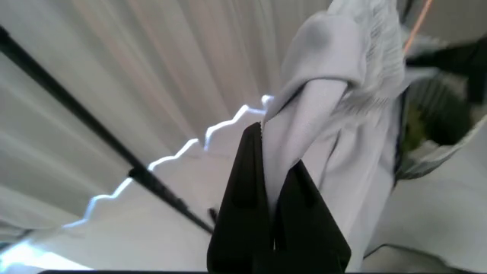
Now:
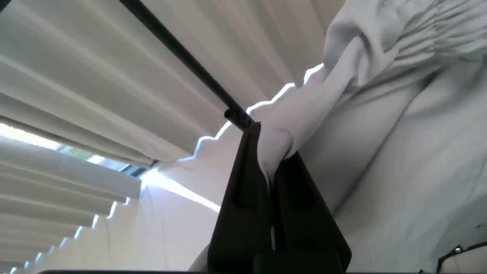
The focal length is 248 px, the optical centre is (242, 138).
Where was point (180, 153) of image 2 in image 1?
[66, 217]
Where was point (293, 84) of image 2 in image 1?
[196, 140]
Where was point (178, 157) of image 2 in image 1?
[62, 222]
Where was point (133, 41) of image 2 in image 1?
[16, 90]
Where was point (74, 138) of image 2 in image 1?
out of view
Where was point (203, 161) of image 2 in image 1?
[97, 224]
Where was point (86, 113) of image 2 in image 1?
out of view
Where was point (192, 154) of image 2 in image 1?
[82, 217]
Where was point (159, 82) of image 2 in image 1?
[46, 136]
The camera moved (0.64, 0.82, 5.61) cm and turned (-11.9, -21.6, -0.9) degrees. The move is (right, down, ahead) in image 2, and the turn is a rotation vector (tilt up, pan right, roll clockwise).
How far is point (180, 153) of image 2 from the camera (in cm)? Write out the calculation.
Same point in image 1: (66, 217)
Lens distortion: small
Corrected for the turn = (66, 217) rotated by (11.9, 21.6, 0.9) degrees = (185, 153)
Parallax in x = 185 − 180 = 5 px, too small to triangulate
Depth ≈ 160.7 cm
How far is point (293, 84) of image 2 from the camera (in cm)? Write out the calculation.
Same point in image 1: (196, 140)
Lens distortion: small
Corrected for the turn = (196, 140) rotated by (11.9, 21.6, 0.9) degrees = (291, 87)
Parallax in y = 87 − 84 = 3 px, too small to triangulate
Depth ≈ 138.7 cm
